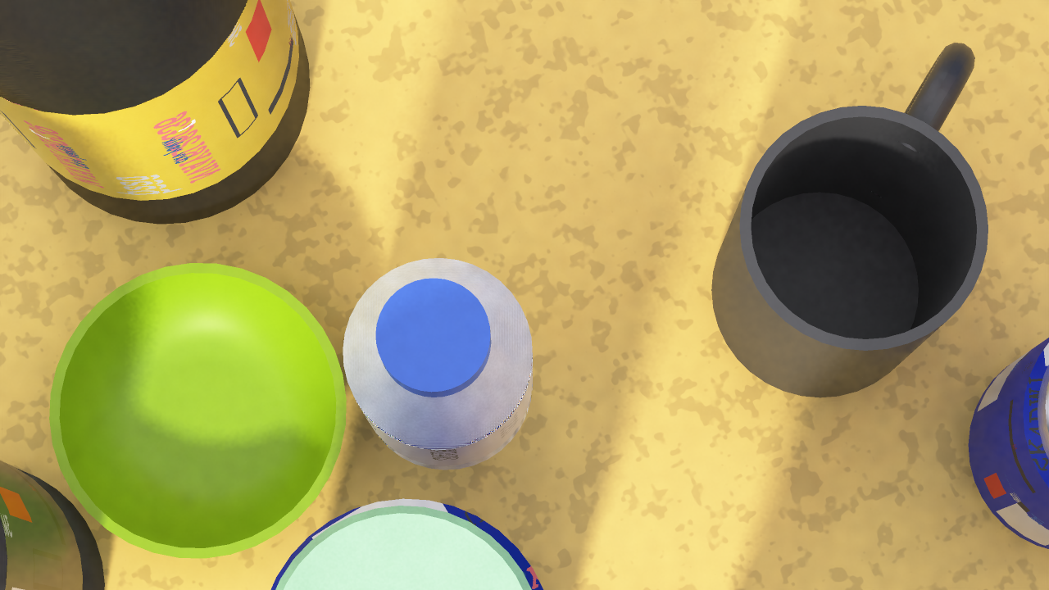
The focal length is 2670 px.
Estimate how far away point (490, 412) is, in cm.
72.2
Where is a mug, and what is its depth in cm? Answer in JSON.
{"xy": [852, 242], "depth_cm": 80.9}
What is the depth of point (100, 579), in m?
0.79
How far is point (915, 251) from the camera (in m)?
0.80
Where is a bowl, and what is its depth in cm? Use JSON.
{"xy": [197, 410], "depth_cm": 80.2}
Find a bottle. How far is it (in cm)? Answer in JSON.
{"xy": [440, 362], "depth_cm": 69.5}
